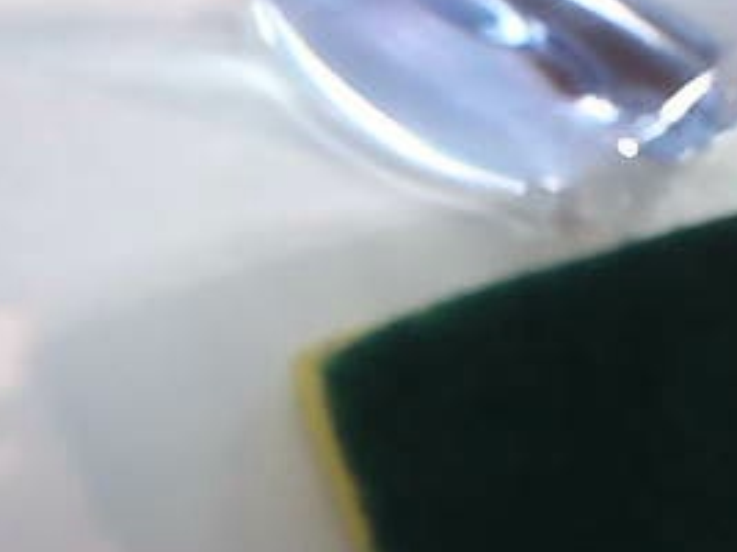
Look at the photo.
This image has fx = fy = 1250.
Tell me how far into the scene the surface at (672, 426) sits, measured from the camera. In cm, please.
Depth: 9.6 cm.
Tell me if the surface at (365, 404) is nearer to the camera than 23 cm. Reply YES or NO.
YES
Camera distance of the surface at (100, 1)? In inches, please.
About 4.4 in.
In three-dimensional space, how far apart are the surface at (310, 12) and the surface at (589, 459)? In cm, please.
That's roughly 4.7 cm.
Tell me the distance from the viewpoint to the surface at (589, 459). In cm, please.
Looks like 9.6 cm.
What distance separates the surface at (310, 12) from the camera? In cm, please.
The surface at (310, 12) sits about 11.3 cm away.
